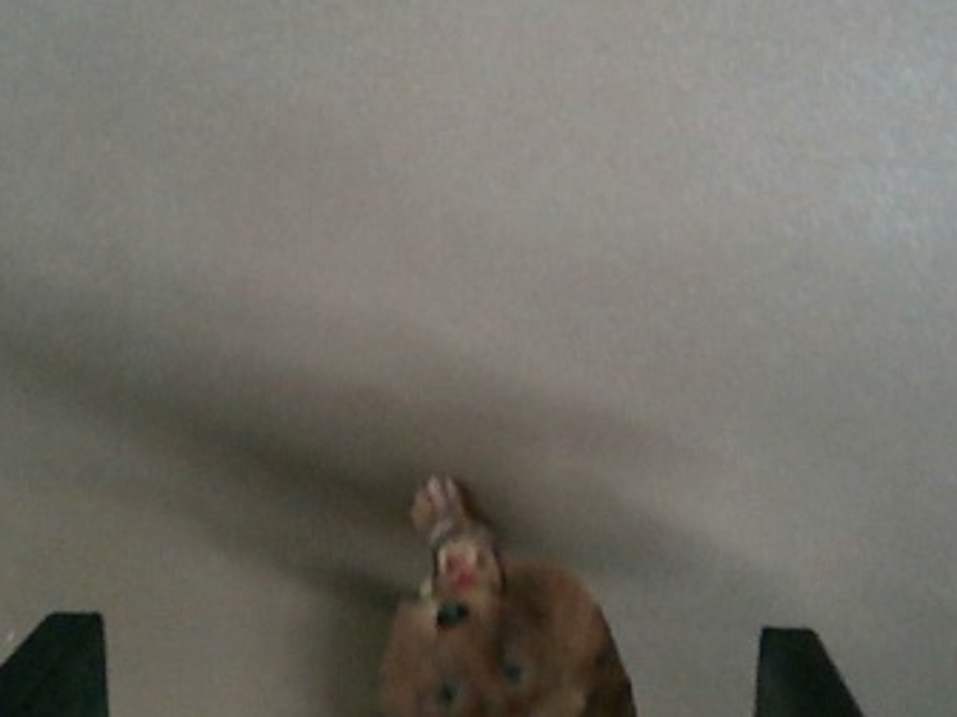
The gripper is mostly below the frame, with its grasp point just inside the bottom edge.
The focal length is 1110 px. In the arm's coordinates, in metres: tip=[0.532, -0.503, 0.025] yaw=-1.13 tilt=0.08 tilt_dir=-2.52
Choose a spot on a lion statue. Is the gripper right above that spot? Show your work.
Lion statue: at (504, 698)
Spot straight below the gripper: (433, 693)
Offset right in the picture ≈ 0.010 m
Offset up in the picture ≈ 0.019 m
Picture right, in the arm's axes = (cos(yaw), sin(yaw)) = (cos(-1.13), sin(-1.13)) = (0.427, -0.904)
Picture up, in the arm's axes = (-sin(yaw), cos(yaw)) = (0.904, 0.427)
Move = offset right · picture right + offset up · picture up = 0.010 · (0.427, -0.904) + 0.019 · (0.904, 0.427) = (0.021, -0.001) m
Target = tip + move = (0.532, -0.503) + (0.021, -0.001) = (0.553, -0.504) m
Length of the move = √(0.021² + (-0.001)²) = 0.021 m
Lined up (within 0.02 m)? 0.021 ≥ 0.02, so no
